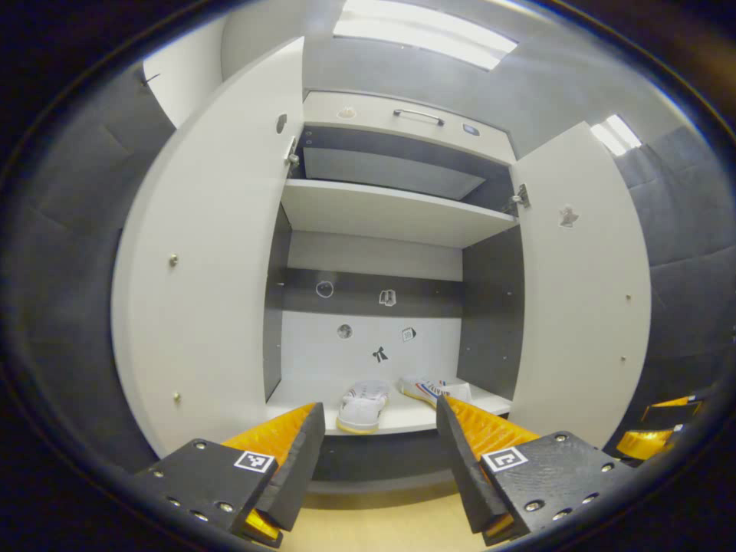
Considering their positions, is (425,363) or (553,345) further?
(425,363)

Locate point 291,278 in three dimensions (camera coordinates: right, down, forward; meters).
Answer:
(-0.195, 0.007, 0.605)

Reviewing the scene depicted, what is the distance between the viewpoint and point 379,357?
63.4 cm

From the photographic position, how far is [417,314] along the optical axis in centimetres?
66.8

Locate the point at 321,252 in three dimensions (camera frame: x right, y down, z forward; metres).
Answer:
(-0.122, -0.070, 0.631)

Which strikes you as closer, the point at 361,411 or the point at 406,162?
the point at 361,411

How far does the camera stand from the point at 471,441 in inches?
3.40

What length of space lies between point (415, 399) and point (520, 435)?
493 millimetres

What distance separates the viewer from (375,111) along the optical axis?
0.470m

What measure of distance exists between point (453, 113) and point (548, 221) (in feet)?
1.374

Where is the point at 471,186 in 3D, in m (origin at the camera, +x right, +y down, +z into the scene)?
(0.329, -0.326, 0.687)

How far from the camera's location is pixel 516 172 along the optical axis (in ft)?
1.641

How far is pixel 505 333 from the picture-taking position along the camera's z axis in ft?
1.673

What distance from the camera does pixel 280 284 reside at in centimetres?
55.5

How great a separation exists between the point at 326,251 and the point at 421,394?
0.466 metres

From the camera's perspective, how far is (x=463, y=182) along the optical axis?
2.187ft

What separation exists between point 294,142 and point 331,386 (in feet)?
2.085

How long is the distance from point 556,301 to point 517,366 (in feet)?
0.620

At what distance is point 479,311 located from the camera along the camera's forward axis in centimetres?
62.0

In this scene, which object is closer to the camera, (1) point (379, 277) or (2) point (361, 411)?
(2) point (361, 411)

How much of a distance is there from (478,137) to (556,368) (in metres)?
0.663
